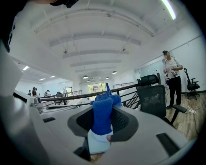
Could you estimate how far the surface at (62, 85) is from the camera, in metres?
4.245
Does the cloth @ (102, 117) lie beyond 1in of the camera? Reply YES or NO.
YES.
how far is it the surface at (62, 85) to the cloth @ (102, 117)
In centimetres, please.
600.6
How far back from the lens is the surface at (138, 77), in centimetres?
414.3
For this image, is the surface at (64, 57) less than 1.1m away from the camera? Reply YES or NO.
NO.
